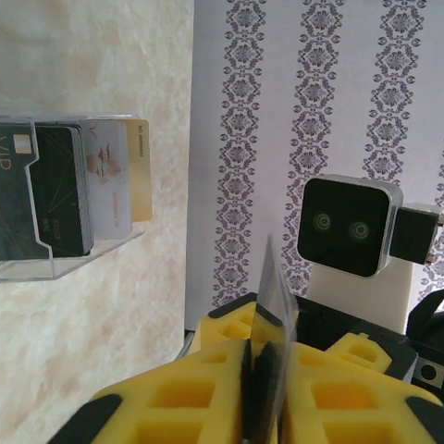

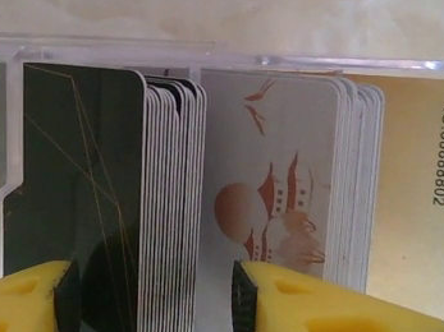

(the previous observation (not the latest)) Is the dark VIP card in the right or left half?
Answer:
left
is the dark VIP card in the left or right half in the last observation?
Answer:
left
